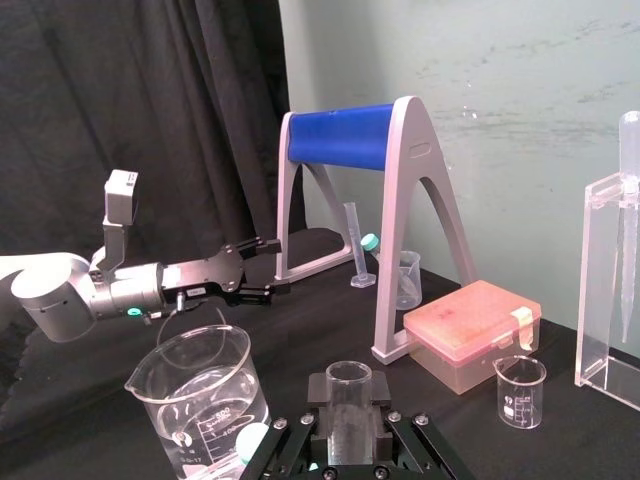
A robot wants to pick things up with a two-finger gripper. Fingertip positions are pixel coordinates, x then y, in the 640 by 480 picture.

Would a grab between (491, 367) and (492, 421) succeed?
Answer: No

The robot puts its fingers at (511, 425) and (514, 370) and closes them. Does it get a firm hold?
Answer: Yes

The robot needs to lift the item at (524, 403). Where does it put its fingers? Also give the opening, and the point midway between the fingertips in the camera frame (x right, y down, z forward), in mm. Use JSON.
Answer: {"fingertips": [[481, 391], [560, 402]], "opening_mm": 61, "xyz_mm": [169, 130, 339]}

